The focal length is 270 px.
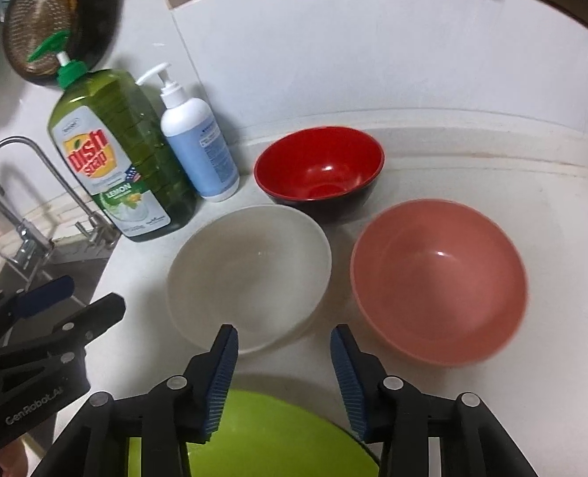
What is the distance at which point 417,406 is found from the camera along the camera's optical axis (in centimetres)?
6.0

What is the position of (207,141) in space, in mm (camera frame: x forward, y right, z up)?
(244, -83, 95)

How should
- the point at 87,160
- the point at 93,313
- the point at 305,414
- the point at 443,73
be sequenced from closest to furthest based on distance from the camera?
the point at 93,313 < the point at 305,414 < the point at 87,160 < the point at 443,73

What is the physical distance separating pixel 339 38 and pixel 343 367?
26.6 cm

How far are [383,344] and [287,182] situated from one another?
164 millimetres

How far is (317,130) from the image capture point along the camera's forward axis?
0.247 metres

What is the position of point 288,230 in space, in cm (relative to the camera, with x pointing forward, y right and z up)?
(19.8, -0.4, 0.6)

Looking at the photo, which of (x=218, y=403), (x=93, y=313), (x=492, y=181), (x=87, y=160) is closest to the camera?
(x=218, y=403)

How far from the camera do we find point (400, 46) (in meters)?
0.202

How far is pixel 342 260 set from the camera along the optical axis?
0.216 meters

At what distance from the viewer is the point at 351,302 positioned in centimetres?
19.0

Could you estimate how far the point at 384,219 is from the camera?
0.573 feet

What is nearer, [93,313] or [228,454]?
[93,313]

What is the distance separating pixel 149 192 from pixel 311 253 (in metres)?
0.174

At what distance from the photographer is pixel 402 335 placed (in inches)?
5.86

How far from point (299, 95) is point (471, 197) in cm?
20.3

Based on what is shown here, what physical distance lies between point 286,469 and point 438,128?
33.3 centimetres

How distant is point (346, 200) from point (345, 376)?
5.03 inches

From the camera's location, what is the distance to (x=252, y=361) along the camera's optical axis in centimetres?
17.5

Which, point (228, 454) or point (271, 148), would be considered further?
point (271, 148)

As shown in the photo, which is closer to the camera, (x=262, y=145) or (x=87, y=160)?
(x=87, y=160)

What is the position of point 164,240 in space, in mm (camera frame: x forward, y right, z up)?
(282, -145, -1)

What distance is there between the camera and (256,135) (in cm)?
29.9
